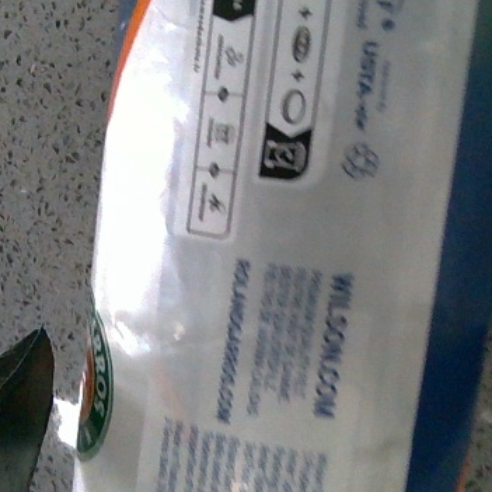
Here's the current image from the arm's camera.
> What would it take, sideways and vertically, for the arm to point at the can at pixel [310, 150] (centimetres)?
right by 0 centimetres and up by 4 centimetres
